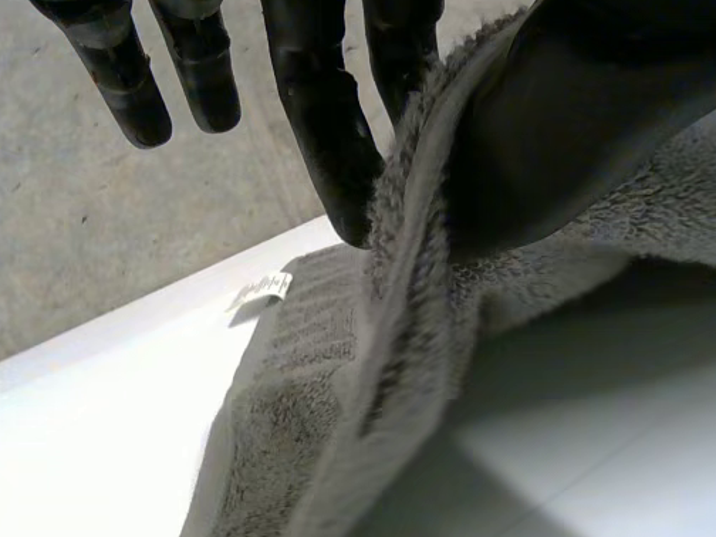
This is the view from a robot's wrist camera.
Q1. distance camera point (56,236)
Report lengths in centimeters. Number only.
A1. 58.5

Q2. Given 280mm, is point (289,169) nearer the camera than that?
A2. No

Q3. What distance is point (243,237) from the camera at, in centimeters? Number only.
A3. 65.4

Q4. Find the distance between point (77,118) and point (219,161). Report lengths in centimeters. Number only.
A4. 14.3

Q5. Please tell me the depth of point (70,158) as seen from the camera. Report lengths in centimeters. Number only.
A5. 57.9

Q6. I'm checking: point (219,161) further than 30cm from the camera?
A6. Yes

